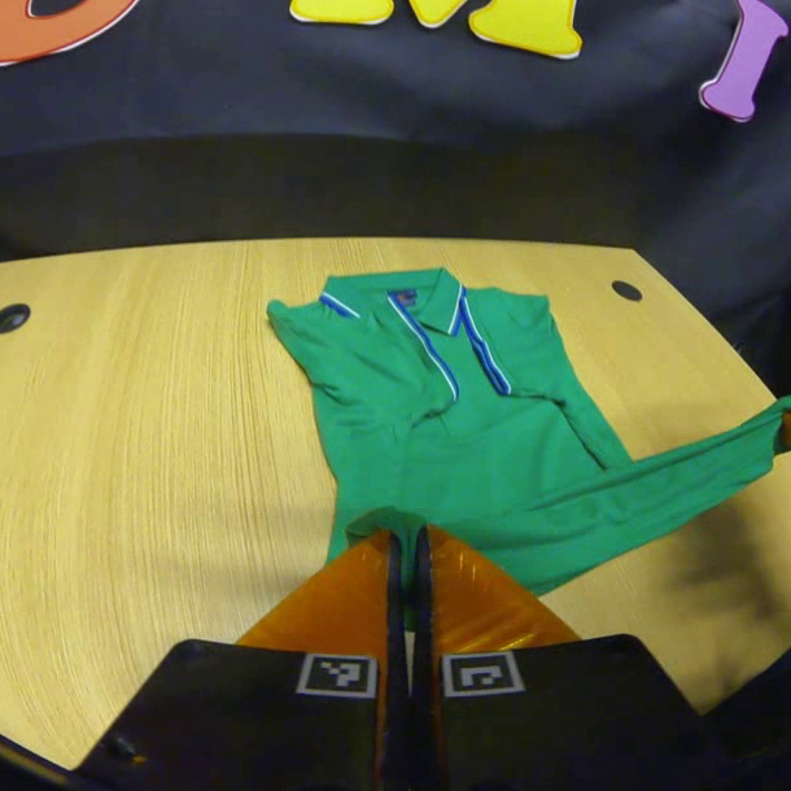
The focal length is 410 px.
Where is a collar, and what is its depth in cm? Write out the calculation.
Position in the image: (425, 291)
Opposite edges: (340, 276), (458, 304)
Size in pixels = sqrt((458 - 340)^2 + (304 - 276)^2) = 121 px
True size: about 12.3 cm
Distance = focal length * true size / size in pixels = 410 * 12.3 / 121 = 41.7 cm
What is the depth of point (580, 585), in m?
0.236
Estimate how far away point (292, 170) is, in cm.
34.0
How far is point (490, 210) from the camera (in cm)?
44.0
